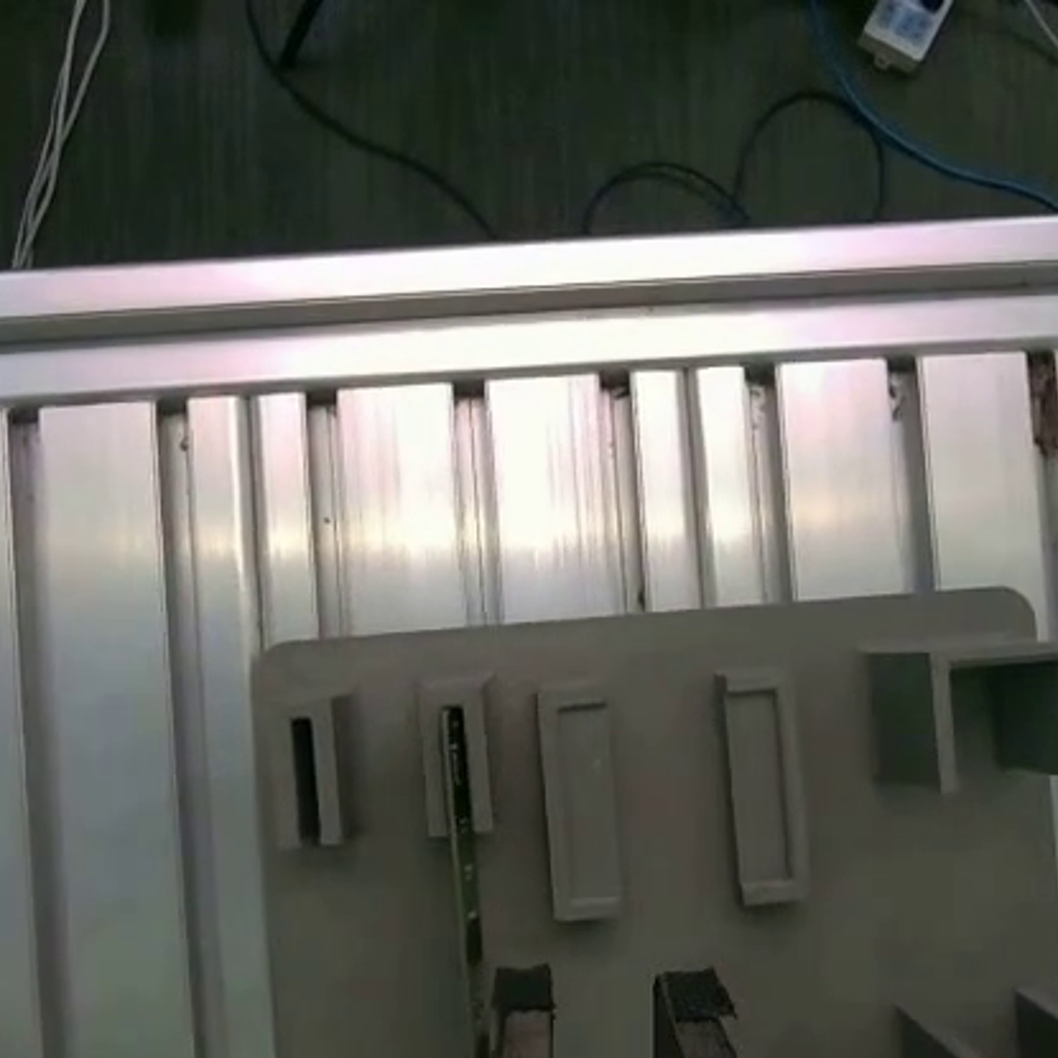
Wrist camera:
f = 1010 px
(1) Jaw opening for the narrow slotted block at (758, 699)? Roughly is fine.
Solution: around 2 cm
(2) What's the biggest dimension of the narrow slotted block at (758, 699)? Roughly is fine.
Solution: around 6 cm
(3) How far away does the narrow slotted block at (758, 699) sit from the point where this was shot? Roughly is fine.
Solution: around 26 cm
